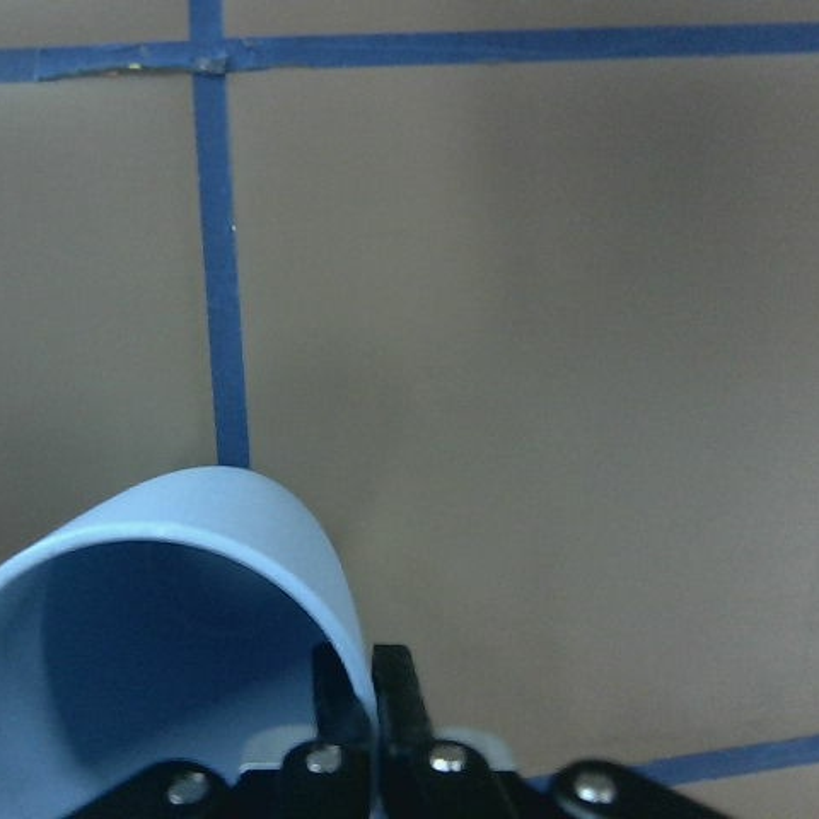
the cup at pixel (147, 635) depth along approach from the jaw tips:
0.06 m
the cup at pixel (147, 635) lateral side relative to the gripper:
left
